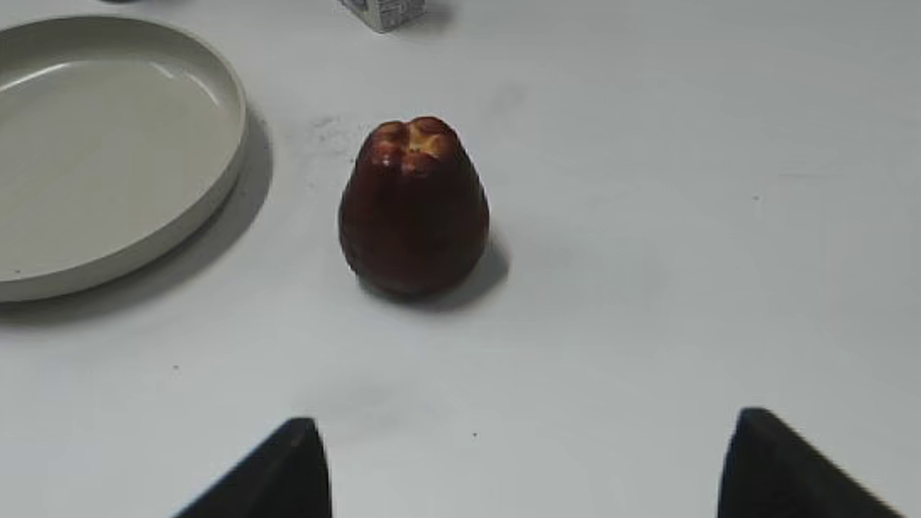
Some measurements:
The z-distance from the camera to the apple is 353 mm.
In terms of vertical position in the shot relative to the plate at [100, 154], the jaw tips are further down.
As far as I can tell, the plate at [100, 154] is 450 mm from the camera.
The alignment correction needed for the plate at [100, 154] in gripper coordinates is 224 mm left and 38 mm down.
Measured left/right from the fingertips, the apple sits 45 mm left.
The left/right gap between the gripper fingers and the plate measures 224 mm left.
